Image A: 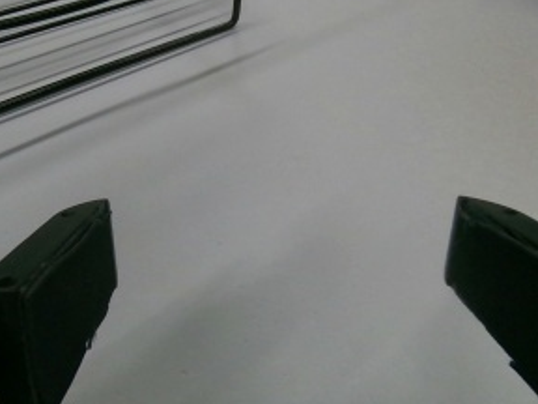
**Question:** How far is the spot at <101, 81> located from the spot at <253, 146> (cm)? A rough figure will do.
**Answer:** 8 cm or so.

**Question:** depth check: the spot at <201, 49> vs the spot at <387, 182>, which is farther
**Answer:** That's the spot at <201, 49>.

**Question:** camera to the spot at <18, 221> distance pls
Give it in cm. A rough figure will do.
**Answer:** Close to 15 cm.

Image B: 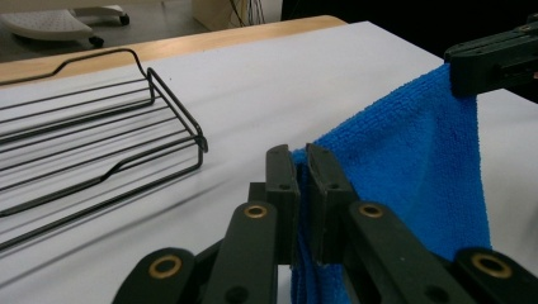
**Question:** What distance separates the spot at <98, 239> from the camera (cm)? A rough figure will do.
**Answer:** Looks like 19 cm.

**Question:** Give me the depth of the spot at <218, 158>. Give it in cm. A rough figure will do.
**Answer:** Looks like 26 cm.

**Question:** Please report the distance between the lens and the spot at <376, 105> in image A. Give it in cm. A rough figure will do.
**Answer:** The camera is 20 cm from the spot at <376, 105> in image A.

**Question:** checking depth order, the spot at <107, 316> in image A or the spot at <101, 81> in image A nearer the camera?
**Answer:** The closer one is the spot at <107, 316> in image A.

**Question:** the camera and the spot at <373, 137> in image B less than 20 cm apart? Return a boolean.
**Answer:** true

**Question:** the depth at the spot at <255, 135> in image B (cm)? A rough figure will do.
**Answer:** It's 29 cm away.

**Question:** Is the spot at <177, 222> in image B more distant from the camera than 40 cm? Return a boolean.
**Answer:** false

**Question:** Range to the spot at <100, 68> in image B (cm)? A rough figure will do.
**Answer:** The spot at <100, 68> in image B sits about 37 cm away.

